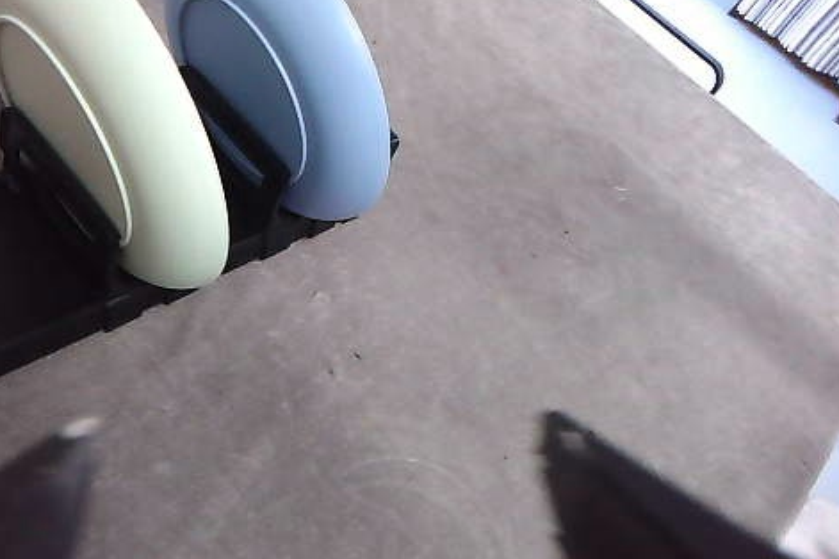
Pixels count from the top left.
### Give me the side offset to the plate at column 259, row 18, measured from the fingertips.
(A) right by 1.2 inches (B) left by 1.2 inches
(B) left by 1.2 inches

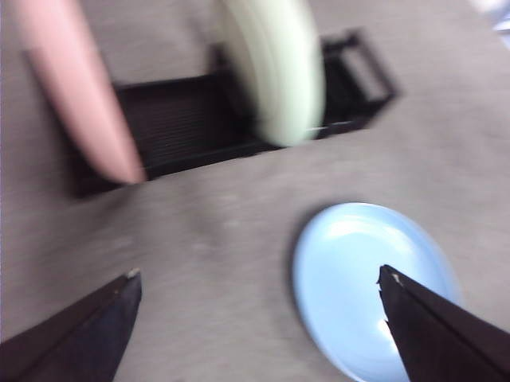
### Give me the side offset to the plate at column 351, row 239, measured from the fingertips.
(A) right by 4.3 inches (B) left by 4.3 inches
(A) right by 4.3 inches

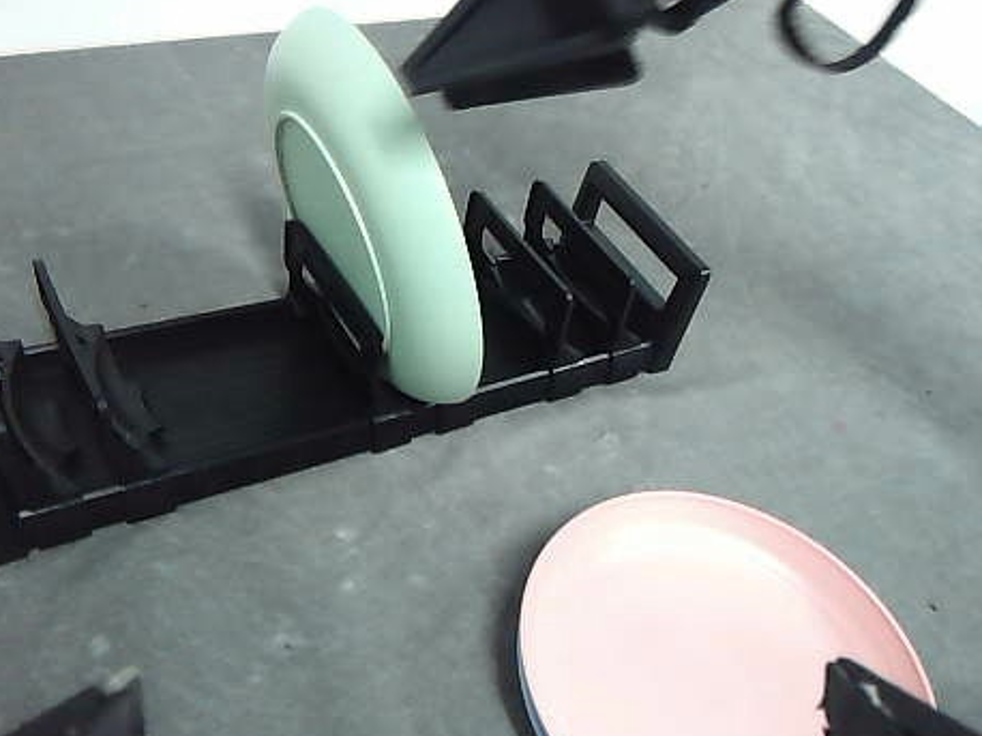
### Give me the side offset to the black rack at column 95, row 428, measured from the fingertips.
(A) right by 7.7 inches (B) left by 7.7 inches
(B) left by 7.7 inches

